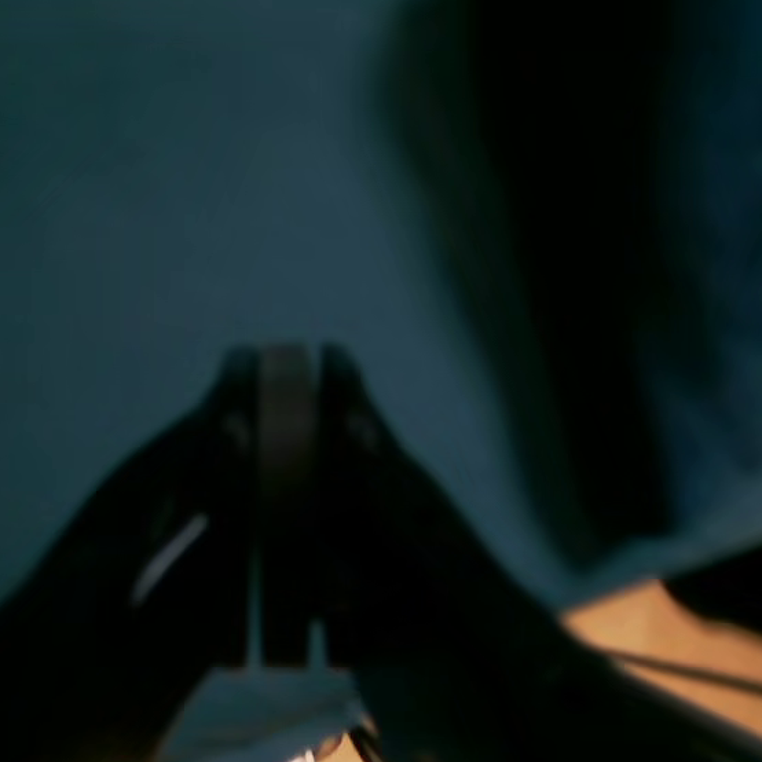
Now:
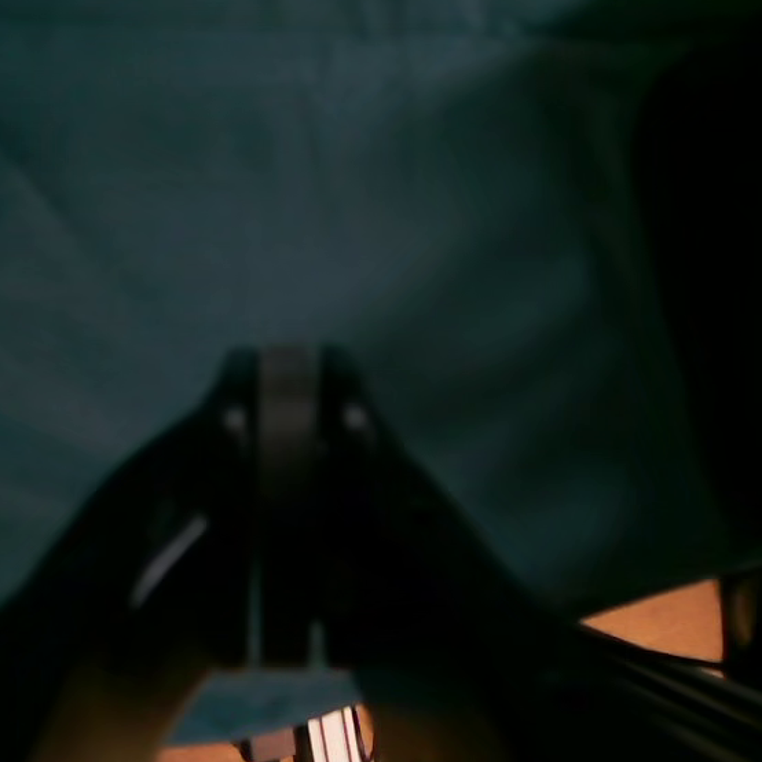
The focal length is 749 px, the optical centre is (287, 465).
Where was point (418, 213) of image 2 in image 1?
[164, 221]
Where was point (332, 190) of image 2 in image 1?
[33, 202]
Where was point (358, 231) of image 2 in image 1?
[79, 256]
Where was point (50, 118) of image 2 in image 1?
out of view
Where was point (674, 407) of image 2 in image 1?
[530, 429]
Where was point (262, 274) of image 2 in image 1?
out of view
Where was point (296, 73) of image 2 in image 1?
out of view
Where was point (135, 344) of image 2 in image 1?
out of view
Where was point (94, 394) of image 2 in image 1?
out of view
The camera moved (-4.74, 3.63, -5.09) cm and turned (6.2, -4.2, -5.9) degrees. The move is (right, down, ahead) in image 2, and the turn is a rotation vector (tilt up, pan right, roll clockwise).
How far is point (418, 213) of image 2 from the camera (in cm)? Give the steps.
Match in image 1: (164, 221)
Lens distortion: small
With the camera's turn undone = (164, 221) rotated by (-6.2, 4.2, 5.9) degrees = (243, 301)
Parallax in x = 243 - 418 = -175 px
Pixels from centre = 243 - 287 = -44 px
Depth = (focal length × move right - pixels from centre × move ahead) / parallax = (749 × (-4.74) - (-44) × (-5.09)) / (-175) = (-3550.26 - 223.96) / (-175) = -3774.22 / (-175) = 21.6 cm
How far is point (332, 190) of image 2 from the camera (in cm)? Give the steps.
Match in image 1: (33, 202)
Lens distortion: small
With the camera's turn undone = (33, 202) rotated by (-6.2, 4.2, 5.9) degrees = (122, 274)
Parallax in x = 122 - 332 = -210 px
Pixels from centre = 122 - 287 = -165 px
Depth = (focal length × move right - pixels from centre × move ahead) / parallax = (749 × (-4.74) - (-165) × (-5.09)) / (-210) = (-3550.26 - 839.85) / (-210) = -4390.11 / (-210) = 20.9 cm
